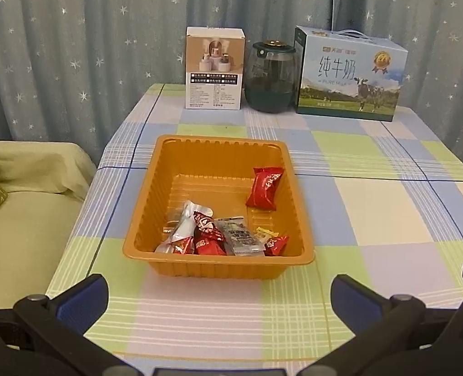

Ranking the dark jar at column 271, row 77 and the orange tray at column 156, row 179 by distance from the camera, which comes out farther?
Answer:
My answer is the dark jar.
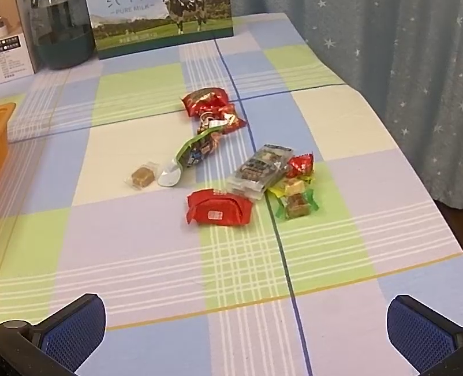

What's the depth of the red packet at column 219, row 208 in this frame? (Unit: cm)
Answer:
Its depth is about 42.1cm.
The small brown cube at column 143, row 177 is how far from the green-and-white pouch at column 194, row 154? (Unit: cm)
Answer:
Around 6.4cm, point to point.
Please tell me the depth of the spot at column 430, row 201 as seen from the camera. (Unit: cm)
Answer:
That's 41.9cm.
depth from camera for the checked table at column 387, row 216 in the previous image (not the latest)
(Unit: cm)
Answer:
I'd estimate 52.9cm.
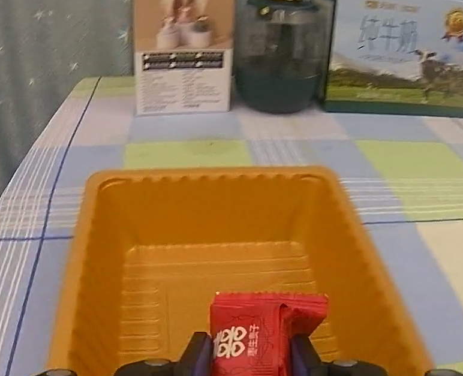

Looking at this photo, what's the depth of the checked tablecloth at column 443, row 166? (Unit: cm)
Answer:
It's about 54.2cm away.
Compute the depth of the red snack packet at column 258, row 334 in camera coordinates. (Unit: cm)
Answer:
Approximately 14.0cm.
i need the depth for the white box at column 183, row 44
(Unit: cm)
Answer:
Maybe 57.7cm.
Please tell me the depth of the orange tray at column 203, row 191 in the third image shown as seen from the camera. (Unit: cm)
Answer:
Close to 38.0cm.
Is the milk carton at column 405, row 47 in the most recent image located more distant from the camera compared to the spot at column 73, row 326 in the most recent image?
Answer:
yes
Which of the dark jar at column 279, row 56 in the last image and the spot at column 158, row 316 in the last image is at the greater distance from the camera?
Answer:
I'd go with the dark jar at column 279, row 56 in the last image.
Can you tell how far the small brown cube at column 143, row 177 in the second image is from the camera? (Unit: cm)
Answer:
It's about 48.5cm away.
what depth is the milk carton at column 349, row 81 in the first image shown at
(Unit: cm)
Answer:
77.1cm or so.
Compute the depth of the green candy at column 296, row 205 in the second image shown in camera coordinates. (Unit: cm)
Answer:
That's 41.9cm.
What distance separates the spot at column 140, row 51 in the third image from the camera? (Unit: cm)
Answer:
Estimated at 57.2cm.
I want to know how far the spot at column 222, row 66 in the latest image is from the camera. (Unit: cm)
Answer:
It's 60.3cm away.
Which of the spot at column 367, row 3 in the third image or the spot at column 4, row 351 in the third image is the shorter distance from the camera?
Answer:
Looks like the spot at column 4, row 351 in the third image.
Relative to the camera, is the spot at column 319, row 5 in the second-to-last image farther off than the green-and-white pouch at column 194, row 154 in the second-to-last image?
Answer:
yes
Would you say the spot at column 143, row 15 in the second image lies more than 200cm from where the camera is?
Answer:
no
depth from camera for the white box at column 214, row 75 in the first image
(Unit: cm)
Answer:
About 75.9cm from the camera.
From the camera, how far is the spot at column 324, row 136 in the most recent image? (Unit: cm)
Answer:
Roughly 58.7cm from the viewpoint.
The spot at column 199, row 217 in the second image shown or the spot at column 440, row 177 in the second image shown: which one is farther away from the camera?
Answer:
Probably the spot at column 440, row 177 in the second image shown.
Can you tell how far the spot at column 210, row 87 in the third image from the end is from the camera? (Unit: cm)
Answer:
About 77.7cm from the camera.
